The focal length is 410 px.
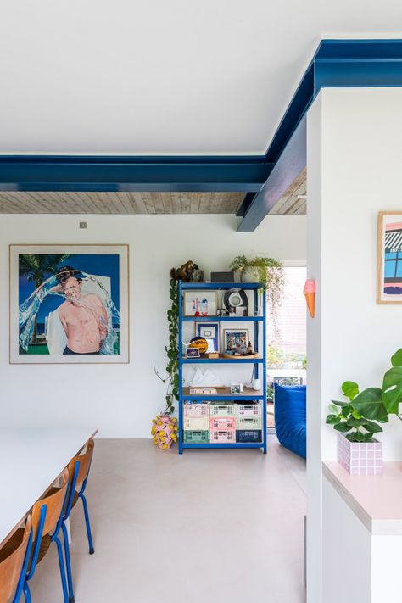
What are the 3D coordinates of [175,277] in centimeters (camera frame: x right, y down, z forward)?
(-28, -26, 461)

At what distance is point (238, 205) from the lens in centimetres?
441

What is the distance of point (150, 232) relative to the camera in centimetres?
477

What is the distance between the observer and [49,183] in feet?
9.81

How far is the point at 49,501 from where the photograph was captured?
5.66 ft

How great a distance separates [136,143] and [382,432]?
7.28 ft

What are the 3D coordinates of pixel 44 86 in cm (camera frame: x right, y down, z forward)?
(-76, -105, 202)

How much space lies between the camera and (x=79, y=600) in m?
2.12

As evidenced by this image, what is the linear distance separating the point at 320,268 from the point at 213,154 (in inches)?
61.9

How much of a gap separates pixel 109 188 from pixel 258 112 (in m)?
1.26

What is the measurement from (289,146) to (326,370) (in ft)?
4.30

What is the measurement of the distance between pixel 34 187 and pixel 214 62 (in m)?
1.82

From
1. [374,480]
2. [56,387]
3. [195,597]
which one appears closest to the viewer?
[374,480]

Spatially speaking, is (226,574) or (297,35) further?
(226,574)

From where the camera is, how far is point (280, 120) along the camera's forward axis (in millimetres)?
2385

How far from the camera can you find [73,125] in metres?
2.44

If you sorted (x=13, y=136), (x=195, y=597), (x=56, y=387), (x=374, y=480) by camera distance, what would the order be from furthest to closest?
(x=56, y=387), (x=13, y=136), (x=195, y=597), (x=374, y=480)

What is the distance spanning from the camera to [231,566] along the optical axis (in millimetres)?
2396

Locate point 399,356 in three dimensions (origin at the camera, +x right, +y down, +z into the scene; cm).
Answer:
(74, 21, 154)

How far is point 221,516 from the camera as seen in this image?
9.80 ft

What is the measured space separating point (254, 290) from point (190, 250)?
88 cm

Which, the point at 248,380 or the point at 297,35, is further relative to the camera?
the point at 248,380
